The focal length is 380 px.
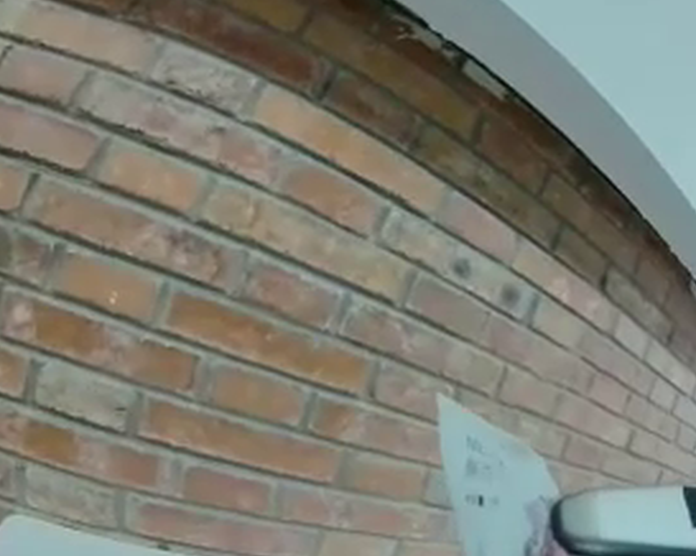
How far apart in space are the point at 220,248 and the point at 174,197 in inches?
2.79

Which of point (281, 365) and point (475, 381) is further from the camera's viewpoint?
point (475, 381)

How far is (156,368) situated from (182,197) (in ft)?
0.57

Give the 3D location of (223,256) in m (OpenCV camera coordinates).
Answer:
(-0.130, -0.025, 0.430)

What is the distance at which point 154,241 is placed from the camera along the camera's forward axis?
0.42 meters

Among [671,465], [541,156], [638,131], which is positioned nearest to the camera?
[638,131]

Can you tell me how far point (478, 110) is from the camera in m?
0.50

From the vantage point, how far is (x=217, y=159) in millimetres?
434

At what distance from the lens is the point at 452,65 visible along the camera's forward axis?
0.49m

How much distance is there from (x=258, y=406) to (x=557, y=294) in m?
0.44

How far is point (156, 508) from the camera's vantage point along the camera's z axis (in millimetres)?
393

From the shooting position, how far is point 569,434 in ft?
1.71

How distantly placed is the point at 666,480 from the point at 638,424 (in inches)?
9.52

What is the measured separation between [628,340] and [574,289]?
16.9 centimetres

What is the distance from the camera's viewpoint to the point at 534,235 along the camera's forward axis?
513mm

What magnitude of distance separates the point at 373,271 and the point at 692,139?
479mm

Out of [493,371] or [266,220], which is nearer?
[266,220]

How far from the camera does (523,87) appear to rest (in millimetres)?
450

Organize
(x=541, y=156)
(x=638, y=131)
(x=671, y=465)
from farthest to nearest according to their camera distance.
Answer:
(x=671, y=465), (x=541, y=156), (x=638, y=131)

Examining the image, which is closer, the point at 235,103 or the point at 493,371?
the point at 235,103

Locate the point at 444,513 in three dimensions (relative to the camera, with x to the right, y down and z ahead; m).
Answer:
(0.124, 0.333, 0.466)

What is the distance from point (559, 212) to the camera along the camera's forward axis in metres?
0.53

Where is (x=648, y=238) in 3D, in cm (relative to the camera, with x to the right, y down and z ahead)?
(51.6, -10.8, 57.0)
